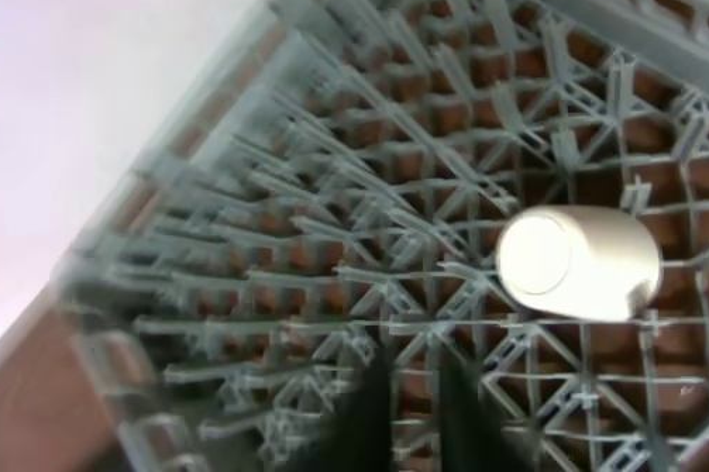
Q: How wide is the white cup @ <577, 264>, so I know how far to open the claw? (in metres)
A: ~0.060 m
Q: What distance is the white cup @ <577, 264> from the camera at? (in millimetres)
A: ~233 mm
